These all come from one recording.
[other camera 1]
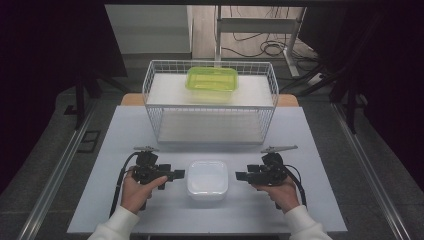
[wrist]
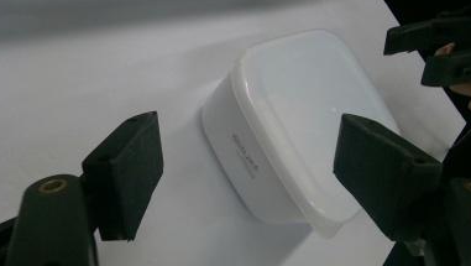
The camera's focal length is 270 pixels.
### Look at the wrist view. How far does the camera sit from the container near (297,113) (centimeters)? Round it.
15

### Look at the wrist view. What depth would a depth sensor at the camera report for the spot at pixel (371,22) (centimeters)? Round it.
42

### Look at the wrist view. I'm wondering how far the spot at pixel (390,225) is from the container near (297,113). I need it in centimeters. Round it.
9

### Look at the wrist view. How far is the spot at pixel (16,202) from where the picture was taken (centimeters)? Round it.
12

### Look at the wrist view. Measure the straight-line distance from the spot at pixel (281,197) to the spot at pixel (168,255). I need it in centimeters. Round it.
7

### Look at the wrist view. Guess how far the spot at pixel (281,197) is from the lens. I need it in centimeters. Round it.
15

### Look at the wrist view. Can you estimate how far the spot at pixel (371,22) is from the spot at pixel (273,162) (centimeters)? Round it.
39

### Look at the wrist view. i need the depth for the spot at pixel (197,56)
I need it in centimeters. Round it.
21

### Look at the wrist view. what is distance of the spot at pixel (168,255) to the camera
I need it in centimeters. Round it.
15

